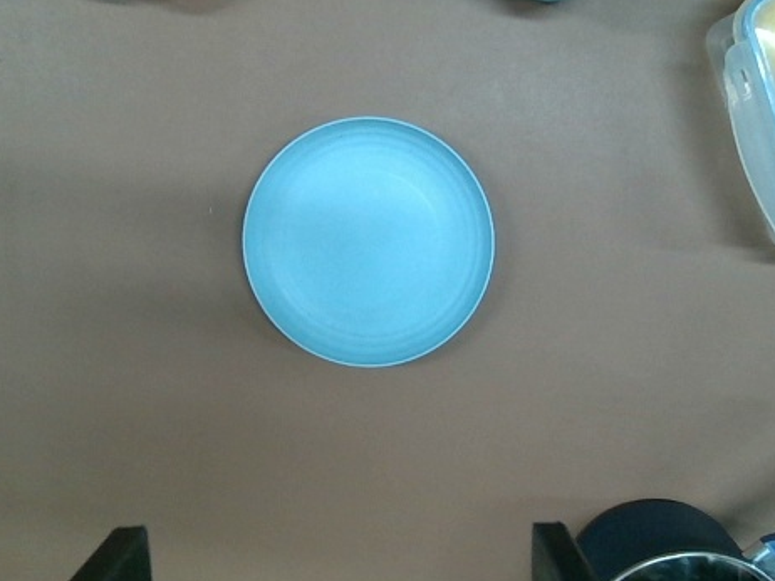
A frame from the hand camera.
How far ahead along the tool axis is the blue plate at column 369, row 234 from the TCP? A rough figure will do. 37 cm.
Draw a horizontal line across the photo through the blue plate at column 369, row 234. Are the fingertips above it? No.
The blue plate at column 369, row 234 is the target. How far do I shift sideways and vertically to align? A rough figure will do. 0 cm right, then 7 cm up.
